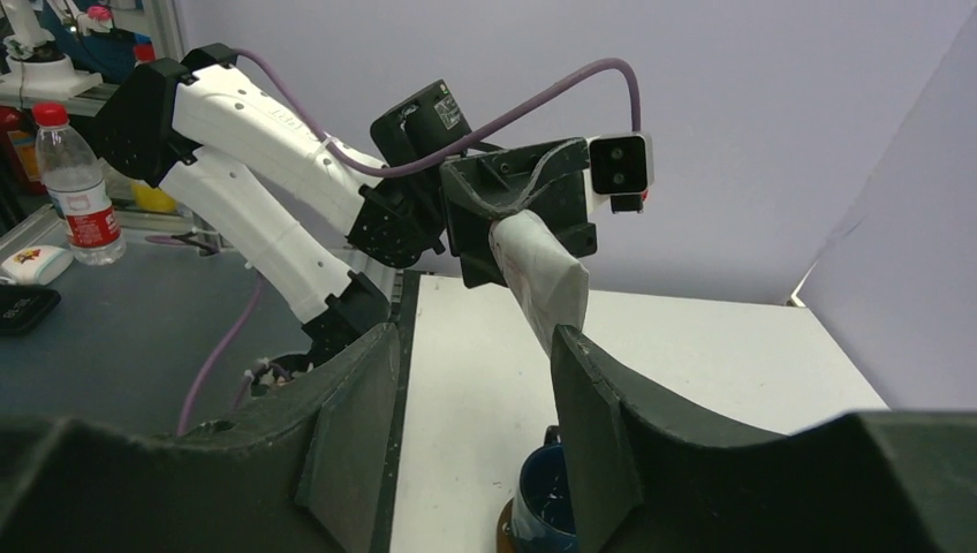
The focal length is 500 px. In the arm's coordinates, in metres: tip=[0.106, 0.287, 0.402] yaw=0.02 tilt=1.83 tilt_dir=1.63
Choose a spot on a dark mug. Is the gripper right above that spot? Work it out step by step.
Dark mug: pixel (540, 524)
Where the gripper would land: below the picture
Error right in the picture ≈ 0.092 m
Error up in the picture ≈ 0.104 m
Picture right, in the arm's axes = (cos(yaw), sin(yaw)) = (cos(0.02), sin(0.02)) = (1.000, 0.020)
Picture up, in the arm's axes = (-sin(yaw), cos(yaw)) = (-0.020, 1.000)
Move = error right × picture right + error up × picture up = 0.092 × (1.000, 0.020) + 0.104 × (-0.020, 1.000) = (0.090, 0.106) m
Goal = tip + move = (0.106, 0.287) + (0.090, 0.106) = (0.196, 0.393) m
Distance to move = √(0.090² + 0.106²) = 0.139 m
Lined up (within 0.02 m)? 0.139 ≥ 0.02, so no
